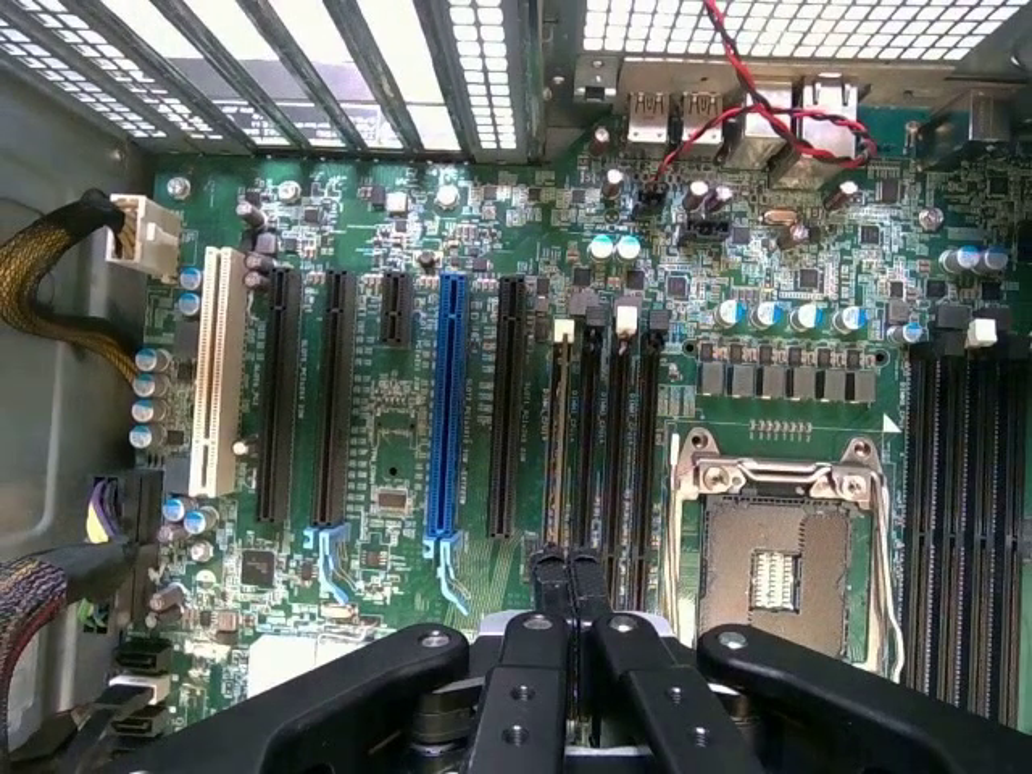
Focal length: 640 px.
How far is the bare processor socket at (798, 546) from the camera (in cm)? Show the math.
Physical size ≈ 6.2 cm
Edges: (702, 540), (887, 553)
Apparent size = √((887 - 702)² + (553 - 540)²) = 185 px
Distance = focal length · physical size / apparent size = 640 · 6.2 / 185 = 21.4 cm
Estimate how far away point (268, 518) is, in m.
0.217
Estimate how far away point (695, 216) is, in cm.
22.2
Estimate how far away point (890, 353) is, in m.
0.219
